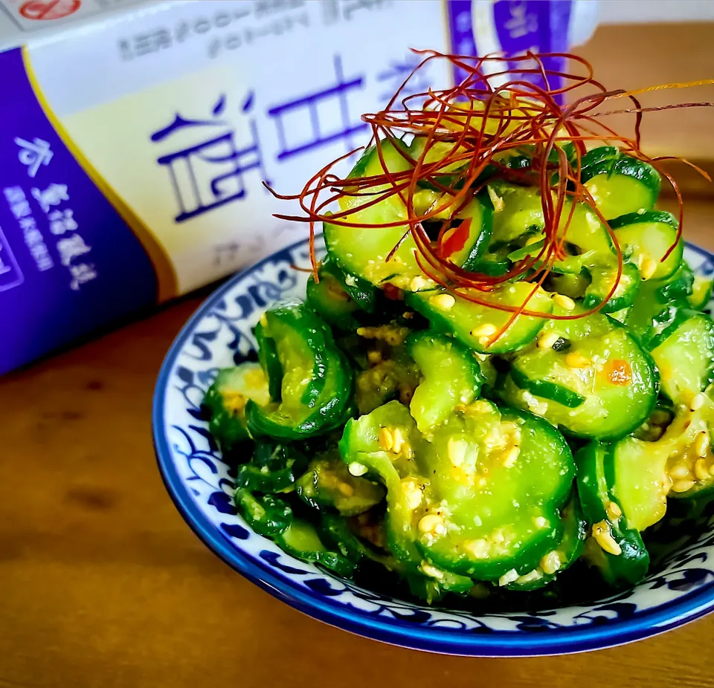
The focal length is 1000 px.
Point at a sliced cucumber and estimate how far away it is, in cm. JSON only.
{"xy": [494, 493], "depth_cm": 15.9}
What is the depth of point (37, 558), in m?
0.21
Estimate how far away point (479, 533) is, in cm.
15.8
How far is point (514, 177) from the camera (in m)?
0.18
